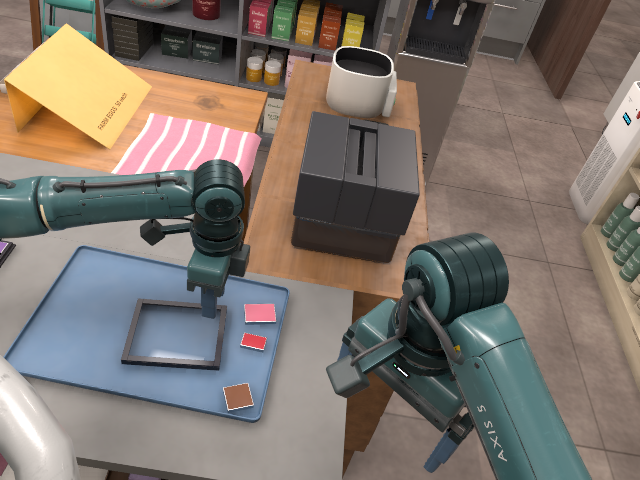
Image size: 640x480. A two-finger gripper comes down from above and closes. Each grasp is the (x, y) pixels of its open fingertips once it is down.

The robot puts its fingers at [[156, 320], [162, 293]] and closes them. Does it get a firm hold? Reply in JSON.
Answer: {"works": true}

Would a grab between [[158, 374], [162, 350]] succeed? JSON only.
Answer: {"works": true}

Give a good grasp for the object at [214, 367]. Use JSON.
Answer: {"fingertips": [[123, 330], [152, 332]]}

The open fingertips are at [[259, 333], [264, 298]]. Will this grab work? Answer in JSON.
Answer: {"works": true}

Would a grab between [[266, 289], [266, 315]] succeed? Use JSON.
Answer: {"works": false, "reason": "finger_hits_object"}

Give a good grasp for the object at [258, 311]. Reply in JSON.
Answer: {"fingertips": [[259, 302], [261, 329]]}

